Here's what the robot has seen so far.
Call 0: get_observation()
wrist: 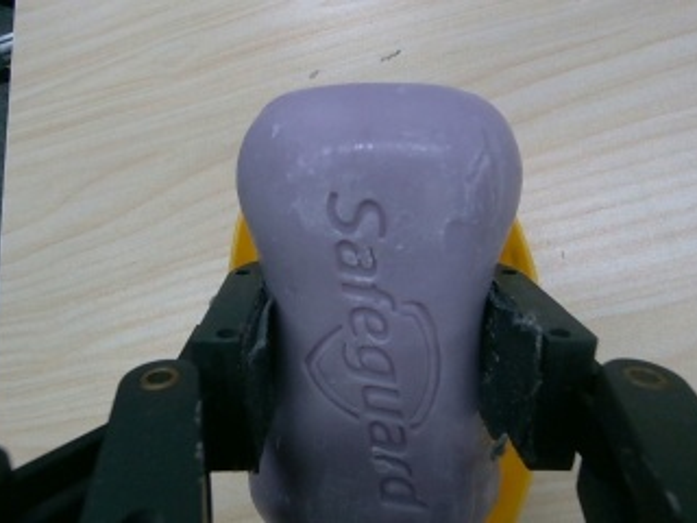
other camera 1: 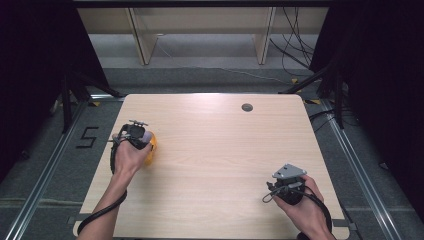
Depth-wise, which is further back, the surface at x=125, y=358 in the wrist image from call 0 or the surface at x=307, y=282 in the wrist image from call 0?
the surface at x=125, y=358 in the wrist image from call 0
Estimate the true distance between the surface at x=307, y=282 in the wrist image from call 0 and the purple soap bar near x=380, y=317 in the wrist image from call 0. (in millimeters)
approximately 13 millimetres
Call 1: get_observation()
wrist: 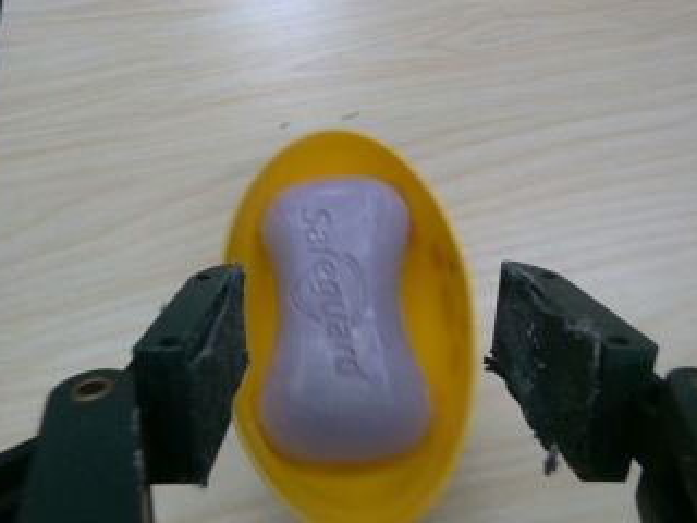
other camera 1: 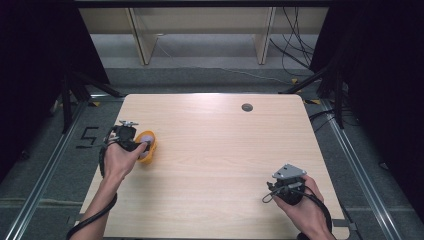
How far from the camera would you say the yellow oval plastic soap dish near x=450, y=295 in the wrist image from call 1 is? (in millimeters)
approximately 158 millimetres
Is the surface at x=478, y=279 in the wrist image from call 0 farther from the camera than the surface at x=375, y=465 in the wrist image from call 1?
nope
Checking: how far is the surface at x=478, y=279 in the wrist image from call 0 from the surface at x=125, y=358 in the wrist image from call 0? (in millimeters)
approximately 153 millimetres
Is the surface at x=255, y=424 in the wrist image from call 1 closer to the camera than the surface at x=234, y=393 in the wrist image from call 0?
nope
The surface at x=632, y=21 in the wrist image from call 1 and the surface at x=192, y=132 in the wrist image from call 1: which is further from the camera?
the surface at x=632, y=21 in the wrist image from call 1
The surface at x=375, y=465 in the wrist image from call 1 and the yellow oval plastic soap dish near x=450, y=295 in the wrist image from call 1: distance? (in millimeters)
approximately 58 millimetres
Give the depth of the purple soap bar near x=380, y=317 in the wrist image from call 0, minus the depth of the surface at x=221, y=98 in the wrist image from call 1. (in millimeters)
-166 millimetres
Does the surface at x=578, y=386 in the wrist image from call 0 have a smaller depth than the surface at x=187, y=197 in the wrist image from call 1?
yep
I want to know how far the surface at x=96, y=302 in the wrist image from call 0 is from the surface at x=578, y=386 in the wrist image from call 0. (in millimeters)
approximately 182 millimetres
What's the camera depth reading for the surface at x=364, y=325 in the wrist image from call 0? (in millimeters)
approximately 79 millimetres
